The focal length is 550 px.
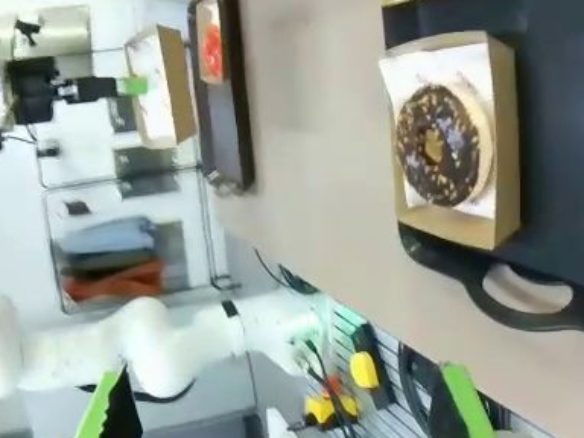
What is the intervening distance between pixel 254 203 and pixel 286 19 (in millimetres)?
347

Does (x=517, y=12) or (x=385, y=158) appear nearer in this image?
(x=517, y=12)

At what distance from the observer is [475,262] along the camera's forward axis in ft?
1.34

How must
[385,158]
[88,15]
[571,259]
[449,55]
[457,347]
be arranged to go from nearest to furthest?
1. [571,259]
2. [449,55]
3. [457,347]
4. [385,158]
5. [88,15]

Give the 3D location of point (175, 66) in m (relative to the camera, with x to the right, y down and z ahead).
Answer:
(-0.136, -0.180, 0.622)

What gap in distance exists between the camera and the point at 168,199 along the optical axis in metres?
4.30

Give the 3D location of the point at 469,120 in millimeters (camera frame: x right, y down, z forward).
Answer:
(119, -66, 355)

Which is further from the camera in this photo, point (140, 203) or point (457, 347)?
point (140, 203)

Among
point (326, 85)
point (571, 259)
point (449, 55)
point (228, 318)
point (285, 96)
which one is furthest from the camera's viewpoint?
point (228, 318)

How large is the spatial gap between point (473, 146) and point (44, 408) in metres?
4.78

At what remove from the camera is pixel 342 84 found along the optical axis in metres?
0.58

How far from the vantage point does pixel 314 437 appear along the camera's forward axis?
1.14 meters

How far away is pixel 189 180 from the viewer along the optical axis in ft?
14.20

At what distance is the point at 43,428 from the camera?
4240 mm

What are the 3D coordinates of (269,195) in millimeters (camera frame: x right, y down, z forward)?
(-34, -37, 860)

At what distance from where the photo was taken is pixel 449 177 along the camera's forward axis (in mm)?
381

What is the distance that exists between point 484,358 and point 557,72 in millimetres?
236

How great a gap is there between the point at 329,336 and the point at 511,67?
0.79 m

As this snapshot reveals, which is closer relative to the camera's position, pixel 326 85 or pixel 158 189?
pixel 326 85

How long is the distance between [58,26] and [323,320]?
3.70 metres

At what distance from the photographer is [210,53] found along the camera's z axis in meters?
0.94

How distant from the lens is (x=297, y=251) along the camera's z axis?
0.79m

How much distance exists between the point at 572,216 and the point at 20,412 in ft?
16.05
